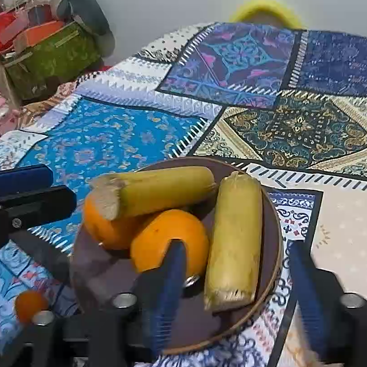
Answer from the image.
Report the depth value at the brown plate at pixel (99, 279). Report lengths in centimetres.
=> 24.3cm
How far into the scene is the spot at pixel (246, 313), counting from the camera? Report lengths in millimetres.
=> 176mm
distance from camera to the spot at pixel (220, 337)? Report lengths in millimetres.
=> 172mm
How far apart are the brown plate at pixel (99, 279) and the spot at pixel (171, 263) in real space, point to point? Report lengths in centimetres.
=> 16.9cm
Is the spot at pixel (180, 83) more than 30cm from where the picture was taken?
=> Yes
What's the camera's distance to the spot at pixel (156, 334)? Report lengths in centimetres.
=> 7.2cm
